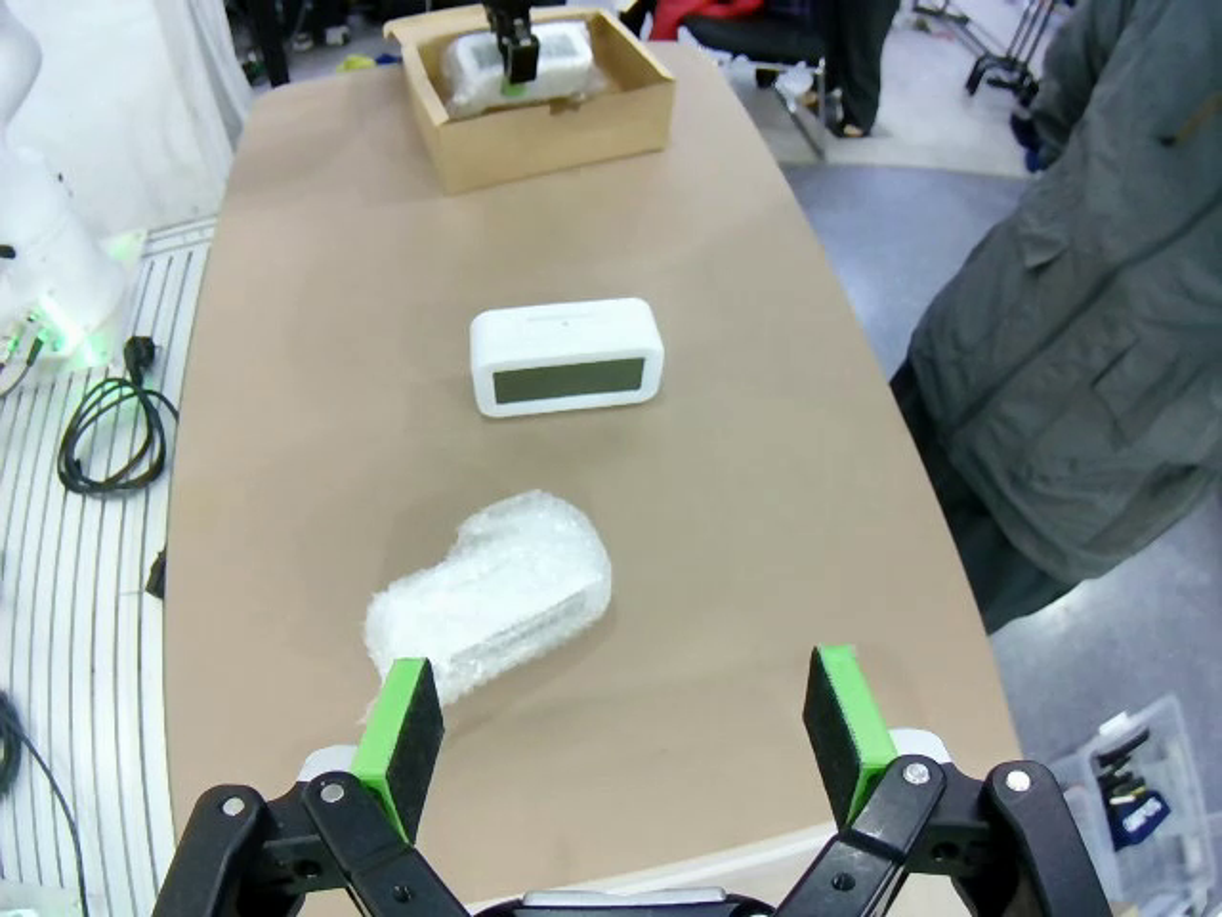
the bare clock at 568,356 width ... 80 millimeters
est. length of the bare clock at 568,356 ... 135 millimeters
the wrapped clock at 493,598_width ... 79 millimeters
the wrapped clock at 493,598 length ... 150 millimeters
